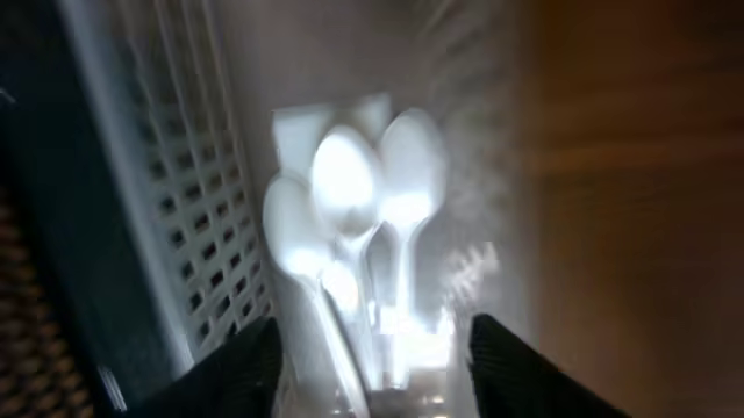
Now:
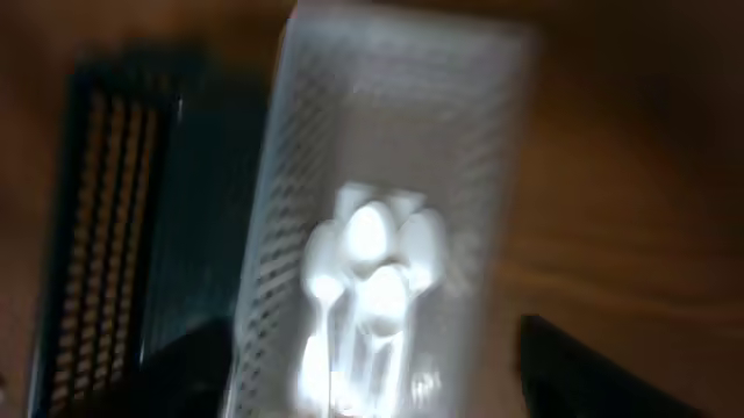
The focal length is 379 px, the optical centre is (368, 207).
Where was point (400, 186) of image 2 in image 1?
[356, 93]
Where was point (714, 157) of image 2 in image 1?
out of view
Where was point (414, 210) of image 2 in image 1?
[389, 118]
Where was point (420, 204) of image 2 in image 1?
[389, 108]
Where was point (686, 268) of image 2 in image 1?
out of view
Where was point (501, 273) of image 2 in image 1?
[525, 165]
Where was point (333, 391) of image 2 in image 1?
[357, 368]
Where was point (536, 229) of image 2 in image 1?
[558, 91]
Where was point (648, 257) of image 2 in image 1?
[717, 81]
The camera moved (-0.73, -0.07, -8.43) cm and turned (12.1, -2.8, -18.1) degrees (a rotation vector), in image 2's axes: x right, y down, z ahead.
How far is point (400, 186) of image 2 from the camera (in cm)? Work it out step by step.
In image 1: (356, 93)
Lens distortion: small
Corrected for the turn = (356, 93) rotated by (-12.1, 2.8, 18.1) degrees = (397, 180)
Disparity in y = 180 - 186 = -6 px, too small to triangulate
Depth by eye ≈ 29.7 cm
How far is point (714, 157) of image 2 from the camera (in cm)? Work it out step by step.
In image 1: out of view, so can't triangulate
Depth by eye ≈ 26.9 cm
